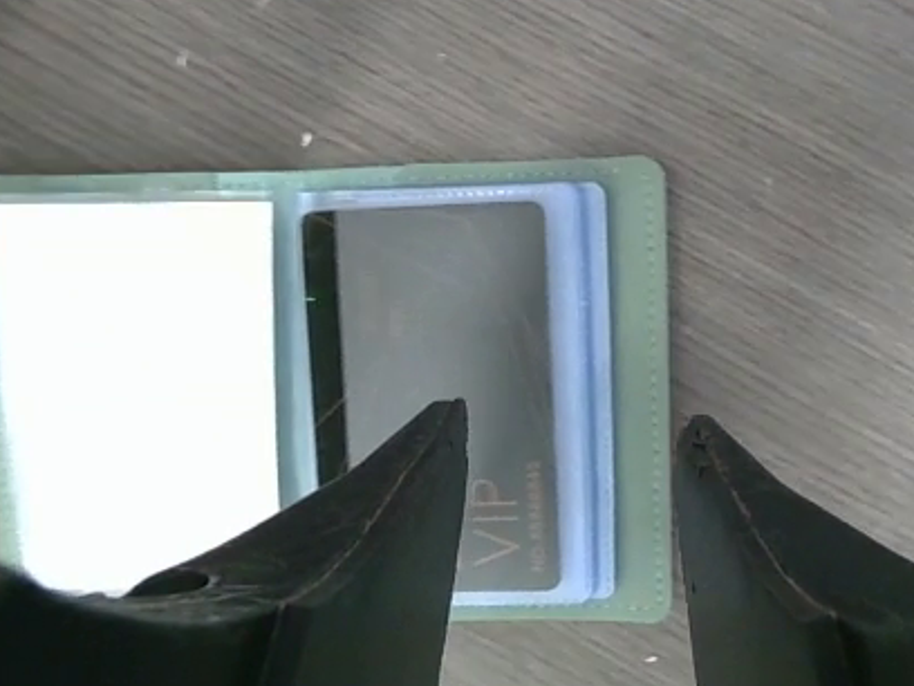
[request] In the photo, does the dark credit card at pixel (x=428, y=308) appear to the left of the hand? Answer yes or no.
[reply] Yes.
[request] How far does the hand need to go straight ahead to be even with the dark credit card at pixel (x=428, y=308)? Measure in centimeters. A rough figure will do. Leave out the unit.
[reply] 4
